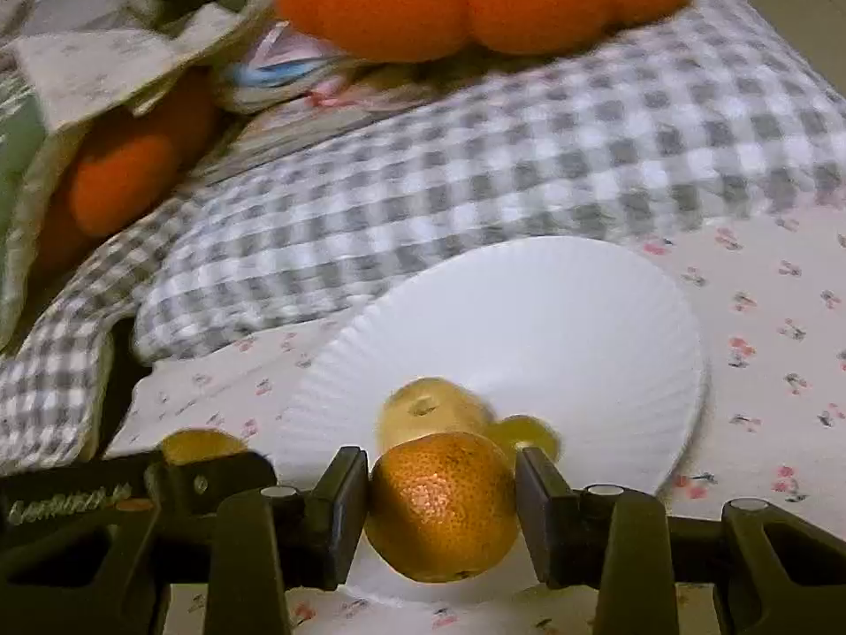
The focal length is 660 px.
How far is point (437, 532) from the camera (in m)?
0.13
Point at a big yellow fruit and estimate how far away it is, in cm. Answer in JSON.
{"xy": [443, 522], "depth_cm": 12.6}
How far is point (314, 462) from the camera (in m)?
0.31
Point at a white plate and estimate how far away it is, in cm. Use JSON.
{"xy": [575, 334], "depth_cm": 32.2}
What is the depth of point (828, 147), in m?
0.33
